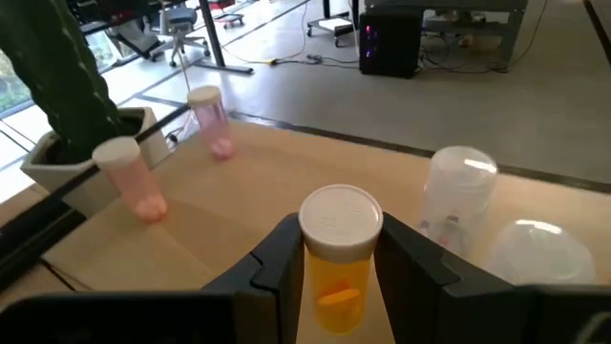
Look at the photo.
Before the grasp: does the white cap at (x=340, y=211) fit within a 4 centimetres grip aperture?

yes

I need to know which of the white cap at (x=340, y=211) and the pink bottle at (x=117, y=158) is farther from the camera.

pink bottle

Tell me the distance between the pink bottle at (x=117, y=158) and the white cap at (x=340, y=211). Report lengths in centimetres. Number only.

16.3

